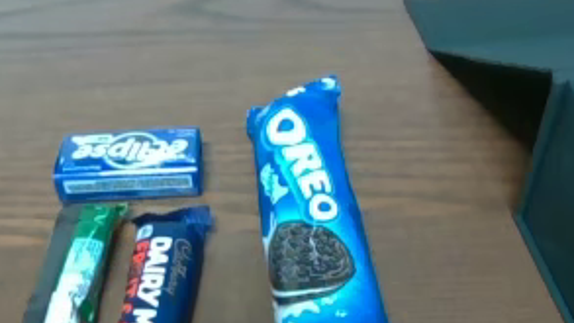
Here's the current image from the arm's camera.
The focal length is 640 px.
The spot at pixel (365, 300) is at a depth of 237 millimetres.
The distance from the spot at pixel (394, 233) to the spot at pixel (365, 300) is 86 millimetres.
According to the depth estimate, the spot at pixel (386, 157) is 363 millimetres from the camera.
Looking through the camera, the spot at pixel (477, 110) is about 396 millimetres away.
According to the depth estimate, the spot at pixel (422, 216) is 327 millimetres from the camera.
